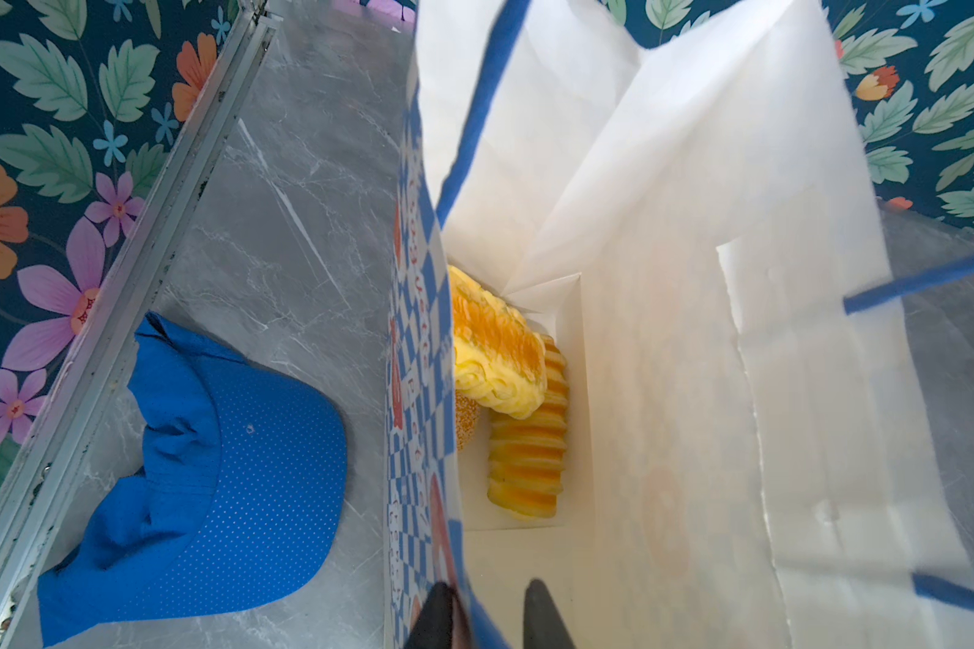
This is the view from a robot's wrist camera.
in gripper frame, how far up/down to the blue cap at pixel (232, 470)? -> 0.096m down
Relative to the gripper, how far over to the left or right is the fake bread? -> 0.005m to the right
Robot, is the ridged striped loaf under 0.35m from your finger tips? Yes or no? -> yes
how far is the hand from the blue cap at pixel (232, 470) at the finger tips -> 0.261m
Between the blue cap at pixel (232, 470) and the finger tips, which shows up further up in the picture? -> the blue cap at pixel (232, 470)
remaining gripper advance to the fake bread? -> 0.159m
